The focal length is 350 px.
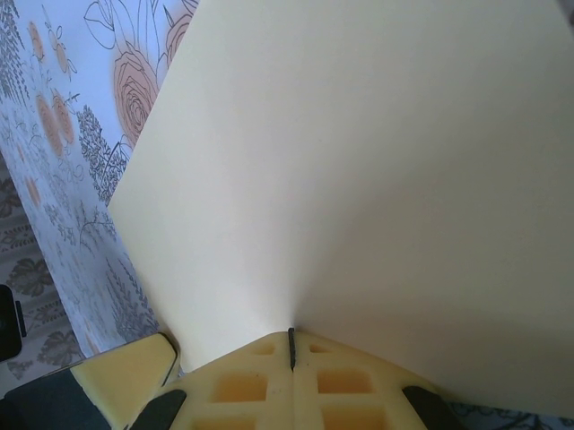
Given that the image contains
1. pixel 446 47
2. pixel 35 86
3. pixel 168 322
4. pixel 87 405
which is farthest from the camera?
pixel 35 86

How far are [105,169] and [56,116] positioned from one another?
2.71 inches

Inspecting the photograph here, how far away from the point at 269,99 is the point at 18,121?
0.330 m

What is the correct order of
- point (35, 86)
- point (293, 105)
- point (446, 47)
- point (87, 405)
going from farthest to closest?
point (35, 86)
point (87, 405)
point (293, 105)
point (446, 47)

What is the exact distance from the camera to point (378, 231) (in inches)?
2.46

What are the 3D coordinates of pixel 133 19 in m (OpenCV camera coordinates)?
(-0.046, -0.058, 0.102)

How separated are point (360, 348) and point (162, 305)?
122 mm

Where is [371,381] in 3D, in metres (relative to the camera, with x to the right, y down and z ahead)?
(0.016, 0.032, 0.067)

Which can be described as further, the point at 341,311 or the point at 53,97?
the point at 53,97

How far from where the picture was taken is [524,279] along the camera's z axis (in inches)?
1.85

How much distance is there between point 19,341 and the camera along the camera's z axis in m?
0.197

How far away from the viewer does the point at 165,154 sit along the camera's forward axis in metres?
0.115

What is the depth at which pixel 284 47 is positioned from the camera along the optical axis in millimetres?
65

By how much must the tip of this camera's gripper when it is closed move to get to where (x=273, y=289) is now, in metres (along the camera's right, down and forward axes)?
(-0.006, -0.015, 0.001)

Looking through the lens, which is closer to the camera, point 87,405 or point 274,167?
point 274,167

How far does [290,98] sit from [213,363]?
0.184 feet

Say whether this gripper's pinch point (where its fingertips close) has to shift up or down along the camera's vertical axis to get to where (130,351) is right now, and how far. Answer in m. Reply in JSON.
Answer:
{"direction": "down", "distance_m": 0.028}

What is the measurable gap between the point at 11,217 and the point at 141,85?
603 mm

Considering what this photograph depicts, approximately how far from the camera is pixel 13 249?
0.565 metres

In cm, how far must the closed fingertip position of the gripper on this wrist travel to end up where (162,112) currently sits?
7.9

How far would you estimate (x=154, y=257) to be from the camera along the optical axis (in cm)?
15.6

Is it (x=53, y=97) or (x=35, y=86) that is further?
(x=35, y=86)

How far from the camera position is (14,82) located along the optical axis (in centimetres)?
25.7

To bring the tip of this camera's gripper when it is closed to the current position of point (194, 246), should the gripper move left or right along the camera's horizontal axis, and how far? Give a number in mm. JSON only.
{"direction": "left", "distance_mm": 34}

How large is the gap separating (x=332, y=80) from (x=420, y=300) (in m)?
0.041

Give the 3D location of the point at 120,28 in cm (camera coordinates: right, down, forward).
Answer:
(-5.4, -5.9, 11.0)

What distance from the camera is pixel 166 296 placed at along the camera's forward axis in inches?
6.37
